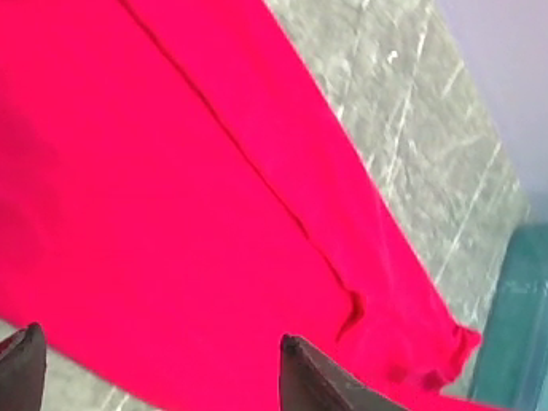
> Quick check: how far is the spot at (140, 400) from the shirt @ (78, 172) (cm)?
~13.9 cm.
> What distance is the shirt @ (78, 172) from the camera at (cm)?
~30.7 cm.
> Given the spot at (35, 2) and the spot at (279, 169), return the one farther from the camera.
The spot at (279, 169).
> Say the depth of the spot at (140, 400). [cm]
~35.0 cm.
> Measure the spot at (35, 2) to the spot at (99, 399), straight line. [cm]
~20.5 cm.
